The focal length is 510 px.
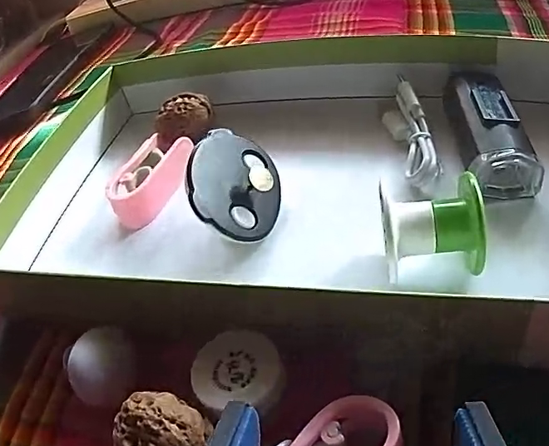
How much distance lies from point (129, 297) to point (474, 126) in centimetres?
13.8

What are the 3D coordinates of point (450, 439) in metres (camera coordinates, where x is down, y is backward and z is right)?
(0.059, -0.125, 0.047)

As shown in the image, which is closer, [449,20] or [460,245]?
[460,245]

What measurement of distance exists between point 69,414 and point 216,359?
0.215ft

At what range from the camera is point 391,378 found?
142 millimetres

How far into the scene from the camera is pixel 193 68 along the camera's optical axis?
0.259 metres

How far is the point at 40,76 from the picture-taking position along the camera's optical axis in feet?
1.234

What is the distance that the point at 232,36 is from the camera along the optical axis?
0.348 m

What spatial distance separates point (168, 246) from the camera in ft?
0.669

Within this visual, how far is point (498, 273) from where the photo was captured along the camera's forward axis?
158 millimetres

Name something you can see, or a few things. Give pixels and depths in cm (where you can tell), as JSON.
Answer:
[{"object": "black disc", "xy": [234, 187], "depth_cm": 18.9}, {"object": "white cable", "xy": [413, 137]}, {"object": "pink clip", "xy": [143, 183], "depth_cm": 20.9}, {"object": "walnut", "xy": [185, 114], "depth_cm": 23.4}, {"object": "dark cylinder", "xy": [492, 137], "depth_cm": 17.6}, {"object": "white ball", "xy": [101, 364], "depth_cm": 14.6}]

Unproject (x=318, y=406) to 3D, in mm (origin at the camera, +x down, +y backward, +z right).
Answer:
(53, -142, 12)

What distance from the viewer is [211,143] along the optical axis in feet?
0.622

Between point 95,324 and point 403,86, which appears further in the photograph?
point 403,86

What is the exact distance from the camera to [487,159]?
17.0cm

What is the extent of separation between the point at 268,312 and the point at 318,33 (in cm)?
24.3

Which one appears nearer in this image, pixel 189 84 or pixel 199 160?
pixel 199 160

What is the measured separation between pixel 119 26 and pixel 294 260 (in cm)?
35.8
